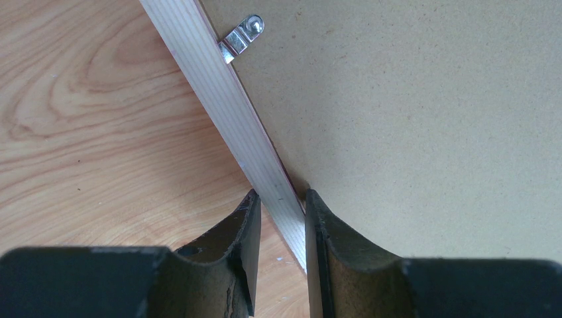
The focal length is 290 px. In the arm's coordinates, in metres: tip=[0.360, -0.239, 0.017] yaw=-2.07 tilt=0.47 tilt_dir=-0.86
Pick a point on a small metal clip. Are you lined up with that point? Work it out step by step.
Small metal clip: pixel (244, 33)
Going straight down, the gripper lands at: (283, 195)
Error right in the image ≈ -0.017 m
Error up in the image ≈ 0.076 m
Image right, in the arm's axes = (cos(yaw), sin(yaw)) = (cos(-2.07), sin(-2.07)) = (-0.479, -0.878)
Image up, in the arm's axes = (-sin(yaw), cos(yaw)) = (0.878, -0.479)
Move = error right × image right + error up × image up = -0.017 × (-0.479, -0.878) + 0.076 × (0.878, -0.479) = (0.075, -0.021) m
Goal = tip + move = (0.360, -0.239) + (0.075, -0.021) = (0.435, -0.260) m
Length of the move = √(0.075² + (-0.021)²) = 0.078 m
Lined up (within 0.02 m)? 0.078 ≥ 0.02, so no
